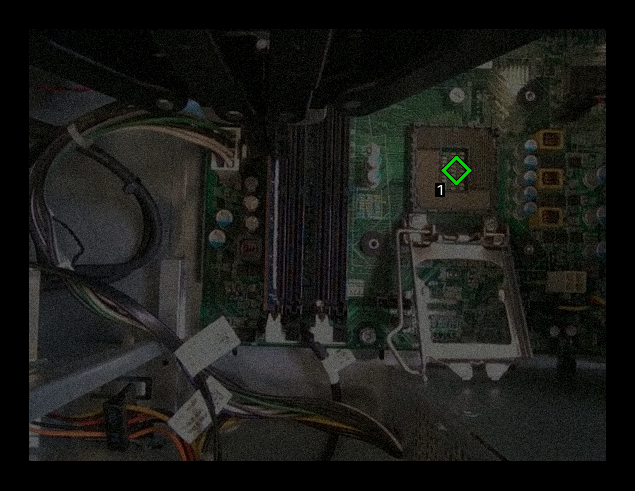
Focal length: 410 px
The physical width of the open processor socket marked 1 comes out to 4.0 cm.
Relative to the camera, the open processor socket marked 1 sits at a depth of 19.4 cm.
